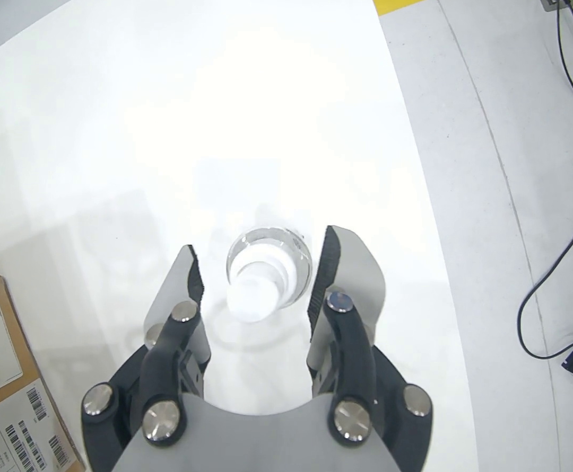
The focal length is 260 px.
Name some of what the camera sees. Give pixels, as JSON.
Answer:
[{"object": "bottle", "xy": [269, 267]}]

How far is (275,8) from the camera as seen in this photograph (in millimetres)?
187

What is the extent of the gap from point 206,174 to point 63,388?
0.847 ft

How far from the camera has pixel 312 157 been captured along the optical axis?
19.8 cm

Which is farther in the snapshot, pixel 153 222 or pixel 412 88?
pixel 412 88

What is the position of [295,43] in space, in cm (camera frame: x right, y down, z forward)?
(0.7, -14.7, 19.0)

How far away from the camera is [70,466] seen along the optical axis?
23.0 centimetres

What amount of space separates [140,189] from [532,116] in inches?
40.28

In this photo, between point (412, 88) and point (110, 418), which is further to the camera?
point (412, 88)

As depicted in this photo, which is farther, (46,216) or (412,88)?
(412,88)

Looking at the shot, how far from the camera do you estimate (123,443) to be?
0.196 feet

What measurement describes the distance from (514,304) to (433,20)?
2.844ft

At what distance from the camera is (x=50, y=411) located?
0.760 ft

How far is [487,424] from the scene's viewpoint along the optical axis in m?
0.812

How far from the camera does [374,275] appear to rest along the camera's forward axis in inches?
3.84

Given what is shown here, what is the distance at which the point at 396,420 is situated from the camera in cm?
6.7

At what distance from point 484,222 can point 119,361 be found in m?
0.909

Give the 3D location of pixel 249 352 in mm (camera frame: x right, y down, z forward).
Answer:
(-33, 100, 219)
